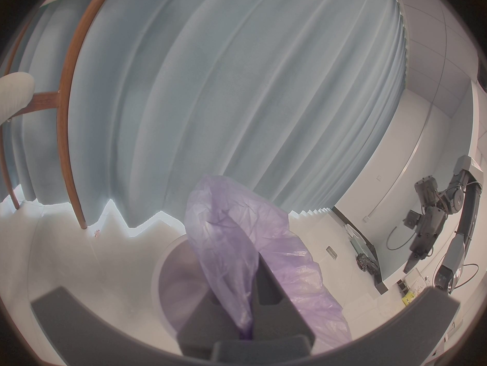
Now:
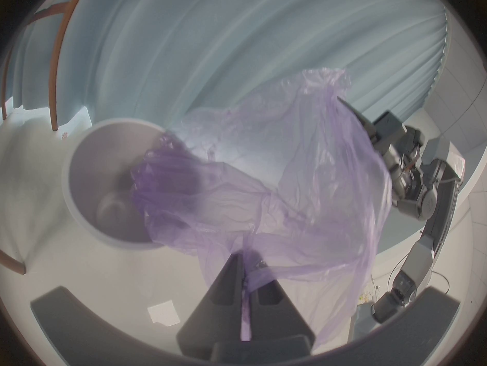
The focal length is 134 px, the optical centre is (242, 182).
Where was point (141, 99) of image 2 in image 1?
[171, 189]
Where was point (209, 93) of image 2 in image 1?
[233, 170]
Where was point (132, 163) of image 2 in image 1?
[190, 264]
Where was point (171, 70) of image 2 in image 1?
[197, 160]
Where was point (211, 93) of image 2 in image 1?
[235, 169]
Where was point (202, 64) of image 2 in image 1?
[228, 152]
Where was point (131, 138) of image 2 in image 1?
[190, 249]
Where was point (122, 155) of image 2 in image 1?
[182, 262]
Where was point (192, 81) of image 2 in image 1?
[222, 169]
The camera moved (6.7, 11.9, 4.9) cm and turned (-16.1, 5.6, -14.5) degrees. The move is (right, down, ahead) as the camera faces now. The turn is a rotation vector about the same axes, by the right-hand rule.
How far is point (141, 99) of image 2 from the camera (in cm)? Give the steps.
Match in image 1: (171, 189)
Lens distortion: too large to triangulate
Depth by eye: about 33.1 cm
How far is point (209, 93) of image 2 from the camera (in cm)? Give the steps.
Match in image 1: (233, 170)
Lens distortion: too large to triangulate
Depth by eye: about 41.2 cm
